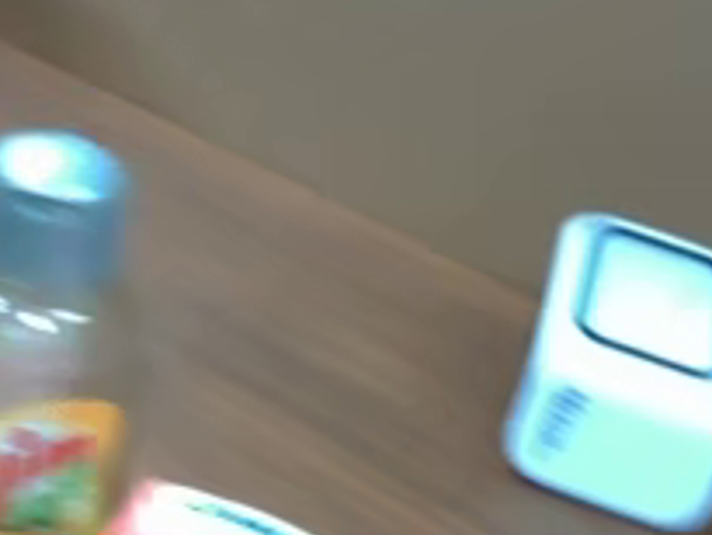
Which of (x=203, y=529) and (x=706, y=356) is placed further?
(x=706, y=356)

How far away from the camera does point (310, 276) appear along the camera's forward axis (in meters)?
0.615

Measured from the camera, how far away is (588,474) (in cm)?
48.2

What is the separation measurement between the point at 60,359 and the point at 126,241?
13.42 inches

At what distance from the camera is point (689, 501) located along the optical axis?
1.569ft

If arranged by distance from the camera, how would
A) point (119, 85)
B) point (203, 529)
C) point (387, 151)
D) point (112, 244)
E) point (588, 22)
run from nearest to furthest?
point (203, 529)
point (112, 244)
point (588, 22)
point (387, 151)
point (119, 85)

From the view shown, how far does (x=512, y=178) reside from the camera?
66.1cm

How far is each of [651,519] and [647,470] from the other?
0.077 feet

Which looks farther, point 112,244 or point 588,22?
point 588,22

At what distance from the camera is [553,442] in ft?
1.575

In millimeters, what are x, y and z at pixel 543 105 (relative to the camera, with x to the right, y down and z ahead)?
(105, -91, 640)

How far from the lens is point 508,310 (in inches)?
25.36

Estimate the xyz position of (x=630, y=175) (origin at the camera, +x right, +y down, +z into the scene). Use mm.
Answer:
(150, -51, 625)

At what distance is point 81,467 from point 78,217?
2.52 inches

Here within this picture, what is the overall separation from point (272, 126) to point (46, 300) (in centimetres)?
50.0

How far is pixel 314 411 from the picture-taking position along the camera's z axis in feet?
1.614

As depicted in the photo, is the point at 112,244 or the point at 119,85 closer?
the point at 112,244

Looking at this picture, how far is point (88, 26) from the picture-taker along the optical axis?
0.798 metres

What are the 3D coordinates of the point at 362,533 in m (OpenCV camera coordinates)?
(0.002, 0.100, 0.426)

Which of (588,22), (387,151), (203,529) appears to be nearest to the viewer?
(203,529)

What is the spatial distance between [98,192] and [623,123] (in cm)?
43.0

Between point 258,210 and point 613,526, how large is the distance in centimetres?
29.5

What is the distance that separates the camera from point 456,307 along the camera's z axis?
24.80 inches
